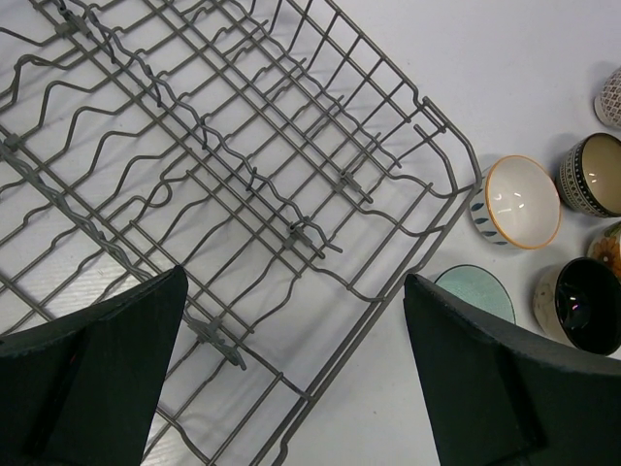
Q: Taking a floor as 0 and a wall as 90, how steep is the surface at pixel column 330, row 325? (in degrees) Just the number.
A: 1
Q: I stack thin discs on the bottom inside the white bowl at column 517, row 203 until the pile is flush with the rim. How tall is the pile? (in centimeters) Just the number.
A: 5
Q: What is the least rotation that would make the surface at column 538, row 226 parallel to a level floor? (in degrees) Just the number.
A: 67
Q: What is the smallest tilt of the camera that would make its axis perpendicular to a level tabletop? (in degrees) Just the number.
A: 22
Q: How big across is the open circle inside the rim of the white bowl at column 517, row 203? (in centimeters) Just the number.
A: 11
